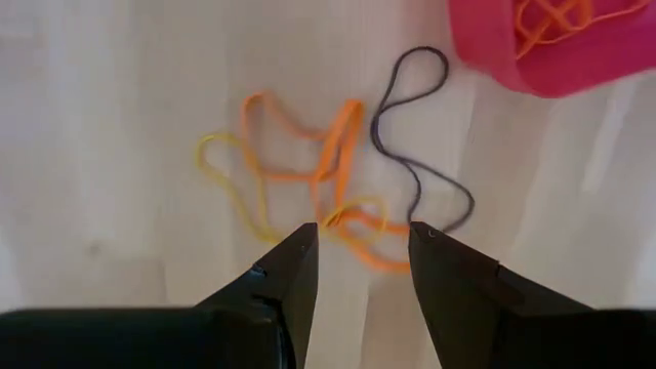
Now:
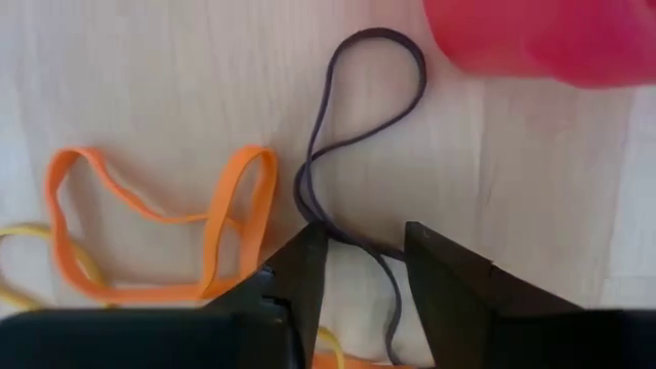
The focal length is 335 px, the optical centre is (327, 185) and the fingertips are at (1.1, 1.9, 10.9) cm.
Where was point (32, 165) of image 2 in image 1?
[230, 99]
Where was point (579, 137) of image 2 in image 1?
[523, 118]
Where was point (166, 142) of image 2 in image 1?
[306, 95]
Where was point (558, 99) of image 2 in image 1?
[514, 96]
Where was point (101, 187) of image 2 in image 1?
[268, 116]
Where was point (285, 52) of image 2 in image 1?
[376, 52]
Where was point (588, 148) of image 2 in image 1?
[527, 124]
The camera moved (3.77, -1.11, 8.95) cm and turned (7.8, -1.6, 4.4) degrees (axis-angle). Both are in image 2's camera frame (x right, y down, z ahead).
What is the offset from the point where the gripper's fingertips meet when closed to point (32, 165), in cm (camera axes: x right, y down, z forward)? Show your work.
In image 1: (230, 99)
Lens distortion: small
Corrected for the turn = (230, 99) rotated by (-7.8, 1.6, -4.4) degrees = (238, 154)
Disparity in x = 238 − 32 = 206 px
Pixels from centre = 238 − 327 = -89 px
Depth = (focal length × move right − pixels from centre × move ahead) / disparity = (335 × 3.77 − (-89) × 8.95) / 206 = (1262.95 − (-796.55)) / 206 = 2059.5 / 206 = 10.0 cm
Right of the camera ≈ -9.0 cm
Down from the camera ≈ -0.6 cm
From the fingertips = (right, down, depth) − fingertips = (-9.0, -0.6, 10.0) − (1.1, 1.9, 10.9) = (-10.1, -2.5, -0.9) cm
Between the fingers? no
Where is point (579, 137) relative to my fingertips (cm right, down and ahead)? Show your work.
In image 1: (523, 118)
Lens distortion: small
Corrected for the turn = (523, 118) rotated by (-7.8, 1.6, -4.4) degrees = (528, 149)
Disparity in x = 528 − 579 = -51 px
Pixels from centre = 528 − 327 = 201 px
Depth = (focal length × move right − pixels from centre × move ahead) / disparity = (335 × 3.77 − 201 × 8.95) / (-51) = (1262.95 − 1798.95) / (-51) = -536 / (-51) = 10.5 cm
Right of the camera = (x − centre x) × depth / focal length = (579 − 327) × 10.5 / 335 = 7.9 cm
Down from the camera = (y − centre y) × depth / focal length = (137 − 185) × 10.5 / 335 = -1.5 cm
From the fingertips = (right, down, depth) − fingertips = (7.9, -1.5, 10.5) − (1.1, 1.9, 10.9) = (6.8, -3.4, -0.4) cm
Between the fingers? no
